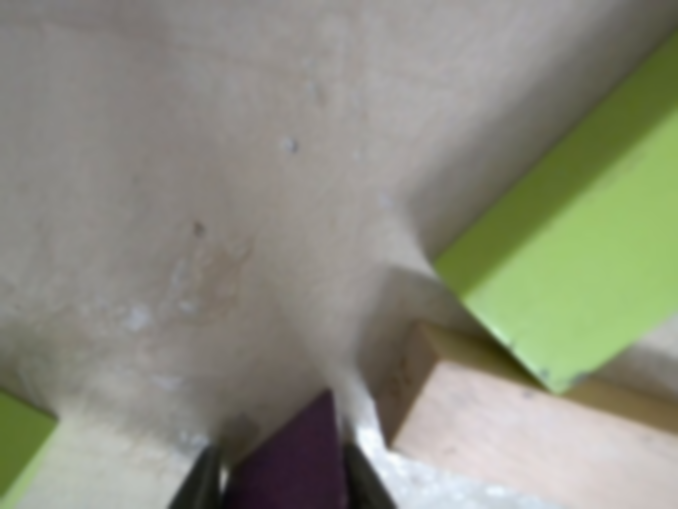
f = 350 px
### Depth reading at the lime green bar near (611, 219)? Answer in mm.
approximately 60 mm

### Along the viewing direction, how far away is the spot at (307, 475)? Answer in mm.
approximately 72 mm

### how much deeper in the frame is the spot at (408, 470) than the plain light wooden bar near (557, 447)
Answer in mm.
approximately 20 mm

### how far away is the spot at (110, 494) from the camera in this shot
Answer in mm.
approximately 91 mm

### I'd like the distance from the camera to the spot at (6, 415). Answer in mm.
approximately 73 mm

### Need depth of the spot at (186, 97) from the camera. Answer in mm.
approximately 60 mm

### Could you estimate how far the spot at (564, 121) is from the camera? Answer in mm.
approximately 69 mm

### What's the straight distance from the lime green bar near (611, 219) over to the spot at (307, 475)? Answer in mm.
approximately 68 mm

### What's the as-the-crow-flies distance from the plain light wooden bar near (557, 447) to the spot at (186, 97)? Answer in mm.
approximately 95 mm

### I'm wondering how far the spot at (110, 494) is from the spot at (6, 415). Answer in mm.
approximately 37 mm

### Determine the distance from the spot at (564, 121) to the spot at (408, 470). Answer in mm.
approximately 83 mm

